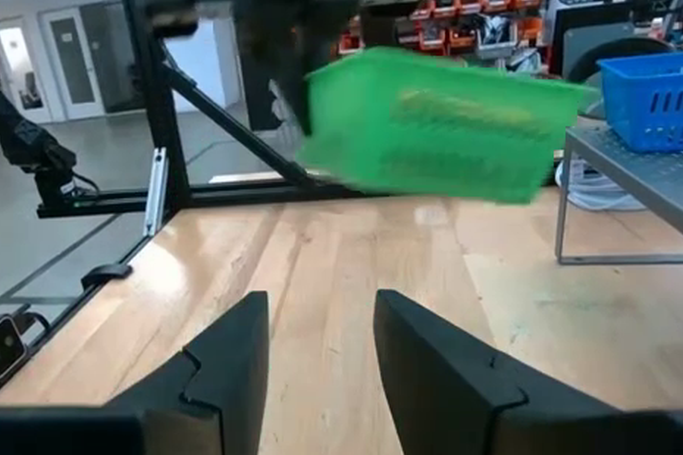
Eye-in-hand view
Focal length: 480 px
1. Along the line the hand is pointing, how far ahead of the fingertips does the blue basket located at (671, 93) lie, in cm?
25.0 cm
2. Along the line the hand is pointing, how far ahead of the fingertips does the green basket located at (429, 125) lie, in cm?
11.2 cm
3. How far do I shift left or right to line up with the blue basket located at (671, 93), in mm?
right: 271 mm
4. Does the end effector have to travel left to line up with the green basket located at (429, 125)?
no
